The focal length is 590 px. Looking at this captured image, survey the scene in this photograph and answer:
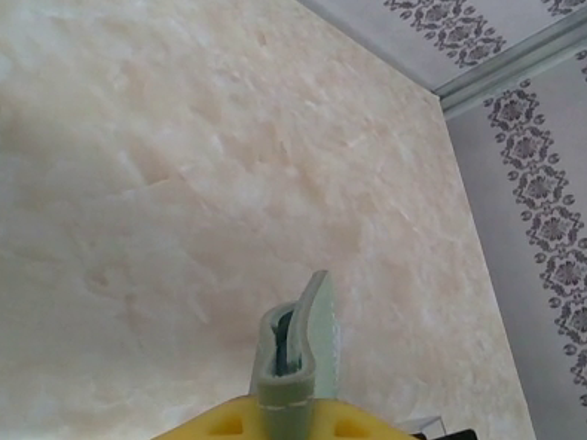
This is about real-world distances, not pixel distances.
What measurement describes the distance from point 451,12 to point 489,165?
0.222 m

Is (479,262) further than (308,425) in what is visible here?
Yes

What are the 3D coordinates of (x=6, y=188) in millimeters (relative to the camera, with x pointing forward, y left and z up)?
(284, 141, 16)

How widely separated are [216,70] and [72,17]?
0.397 feet

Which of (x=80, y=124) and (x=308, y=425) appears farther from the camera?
(x=80, y=124)

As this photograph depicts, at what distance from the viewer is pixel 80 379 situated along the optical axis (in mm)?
277

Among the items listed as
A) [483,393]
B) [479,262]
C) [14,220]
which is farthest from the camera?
[479,262]

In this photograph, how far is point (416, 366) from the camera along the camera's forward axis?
0.513 metres

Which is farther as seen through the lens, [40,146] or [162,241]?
[162,241]

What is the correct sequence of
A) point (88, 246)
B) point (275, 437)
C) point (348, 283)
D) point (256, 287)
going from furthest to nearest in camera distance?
point (348, 283), point (256, 287), point (88, 246), point (275, 437)

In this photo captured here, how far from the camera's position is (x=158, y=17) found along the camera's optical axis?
1.376 feet

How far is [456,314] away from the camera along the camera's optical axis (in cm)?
61.1

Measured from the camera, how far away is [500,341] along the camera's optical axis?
67.2 cm

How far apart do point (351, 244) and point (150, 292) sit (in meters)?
0.223

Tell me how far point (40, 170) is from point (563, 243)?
640 millimetres

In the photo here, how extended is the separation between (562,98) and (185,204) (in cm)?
60.4

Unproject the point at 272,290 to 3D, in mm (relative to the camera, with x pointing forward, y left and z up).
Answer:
(406, 15, -49)

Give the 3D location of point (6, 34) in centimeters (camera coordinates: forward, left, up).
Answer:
(31.6, 15.7, 10.2)

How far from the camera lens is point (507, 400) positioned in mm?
626

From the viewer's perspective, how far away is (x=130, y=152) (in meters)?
0.353

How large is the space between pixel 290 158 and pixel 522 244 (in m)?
0.422

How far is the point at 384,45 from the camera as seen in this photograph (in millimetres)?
736

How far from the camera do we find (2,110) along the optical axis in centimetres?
29.7
